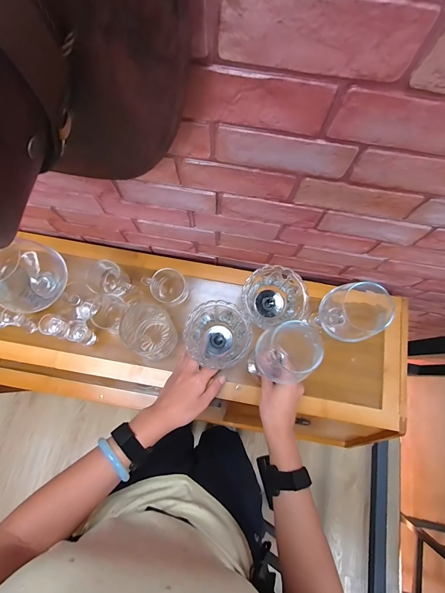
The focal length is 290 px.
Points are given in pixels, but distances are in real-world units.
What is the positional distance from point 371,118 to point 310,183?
0.285 feet

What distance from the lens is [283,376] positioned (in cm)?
42.2

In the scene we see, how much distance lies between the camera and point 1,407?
1.175 m

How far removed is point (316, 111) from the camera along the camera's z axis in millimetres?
224

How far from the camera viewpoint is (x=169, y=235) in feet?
1.540

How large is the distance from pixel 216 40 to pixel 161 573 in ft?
1.293

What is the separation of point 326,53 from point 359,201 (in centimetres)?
16.6

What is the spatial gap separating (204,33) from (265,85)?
0.170ft

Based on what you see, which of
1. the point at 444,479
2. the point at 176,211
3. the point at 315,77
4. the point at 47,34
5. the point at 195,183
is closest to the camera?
the point at 47,34

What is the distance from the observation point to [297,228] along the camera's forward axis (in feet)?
1.269

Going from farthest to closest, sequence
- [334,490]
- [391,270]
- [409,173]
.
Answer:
[334,490] > [391,270] > [409,173]

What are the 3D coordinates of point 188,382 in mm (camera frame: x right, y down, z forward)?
(-51, 128, 432)

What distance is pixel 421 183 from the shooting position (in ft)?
0.905

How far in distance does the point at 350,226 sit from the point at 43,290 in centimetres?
42.3

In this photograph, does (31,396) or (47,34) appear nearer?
(47,34)

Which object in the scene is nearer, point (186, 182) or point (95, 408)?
point (186, 182)

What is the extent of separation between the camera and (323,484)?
1.212 m

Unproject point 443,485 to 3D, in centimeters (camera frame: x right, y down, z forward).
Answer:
(100.8, 86.5, 132.7)

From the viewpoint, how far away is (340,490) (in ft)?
3.909

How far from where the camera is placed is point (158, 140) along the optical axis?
23.2 cm

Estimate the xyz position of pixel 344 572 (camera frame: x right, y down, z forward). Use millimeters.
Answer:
(471, 1066, 1122)

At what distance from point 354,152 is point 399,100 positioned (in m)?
0.053

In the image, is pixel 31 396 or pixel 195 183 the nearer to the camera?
pixel 195 183
